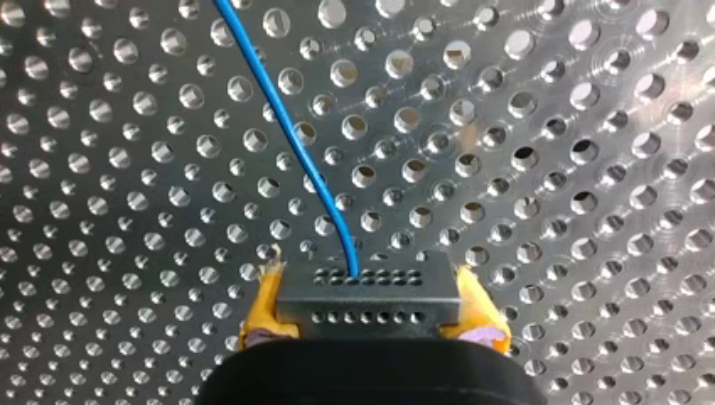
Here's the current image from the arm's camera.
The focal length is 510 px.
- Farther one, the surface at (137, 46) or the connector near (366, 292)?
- The surface at (137, 46).
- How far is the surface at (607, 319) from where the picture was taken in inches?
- 8.3 inches.
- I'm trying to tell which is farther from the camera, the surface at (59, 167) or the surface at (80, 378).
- The surface at (80, 378).
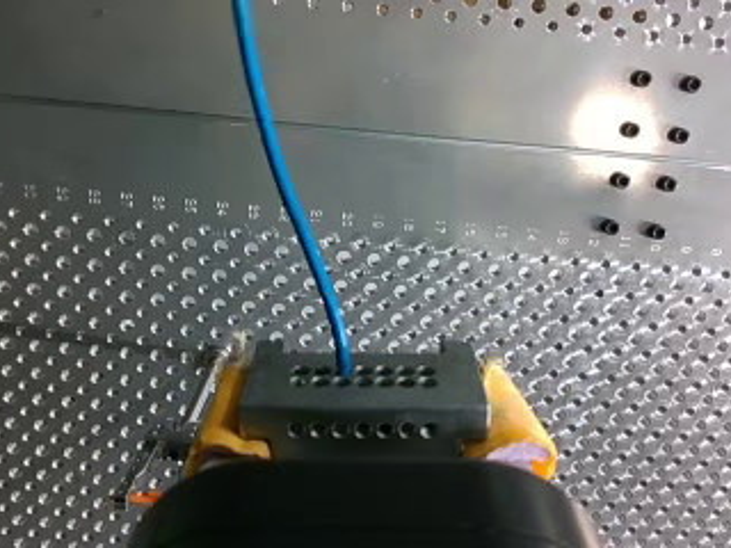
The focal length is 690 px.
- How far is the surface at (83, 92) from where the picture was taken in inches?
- 16.3 inches.
